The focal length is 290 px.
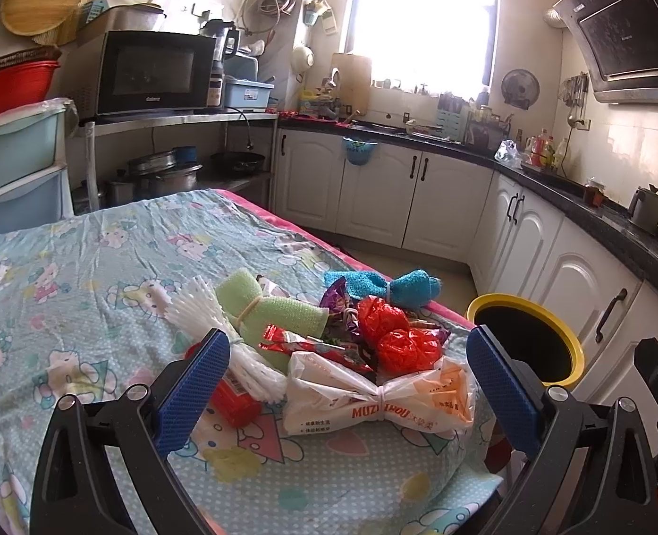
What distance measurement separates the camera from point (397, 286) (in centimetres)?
37.7

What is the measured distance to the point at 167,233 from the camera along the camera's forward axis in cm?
50.3

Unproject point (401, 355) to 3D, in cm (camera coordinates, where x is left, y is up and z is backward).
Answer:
(-7.0, -8.7, -27.0)

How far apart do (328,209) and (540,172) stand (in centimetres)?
118.3

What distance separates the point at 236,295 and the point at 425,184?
142.1cm

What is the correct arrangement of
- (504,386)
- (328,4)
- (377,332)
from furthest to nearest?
1. (328,4)
2. (377,332)
3. (504,386)

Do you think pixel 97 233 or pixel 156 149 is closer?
pixel 97 233

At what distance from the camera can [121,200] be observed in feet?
2.97

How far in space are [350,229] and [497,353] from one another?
1.68 metres

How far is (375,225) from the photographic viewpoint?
1.69 metres

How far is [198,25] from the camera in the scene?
101.7cm

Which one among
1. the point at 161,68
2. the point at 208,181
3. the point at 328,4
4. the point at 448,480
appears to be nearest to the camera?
the point at 448,480

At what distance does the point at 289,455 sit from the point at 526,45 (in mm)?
2531

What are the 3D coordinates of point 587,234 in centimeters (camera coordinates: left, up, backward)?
(-63.0, 7.1, -49.9)

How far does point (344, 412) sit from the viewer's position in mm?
213

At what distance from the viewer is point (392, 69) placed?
1729mm

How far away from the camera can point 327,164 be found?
1578mm

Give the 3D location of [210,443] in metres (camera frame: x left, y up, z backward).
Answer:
(0.099, -0.146, -0.195)

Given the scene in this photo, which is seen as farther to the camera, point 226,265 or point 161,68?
point 161,68

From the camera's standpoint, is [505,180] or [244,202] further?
[505,180]

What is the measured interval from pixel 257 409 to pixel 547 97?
7.886 ft

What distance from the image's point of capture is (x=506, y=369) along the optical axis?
76 mm

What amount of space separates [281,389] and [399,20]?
2.42 meters
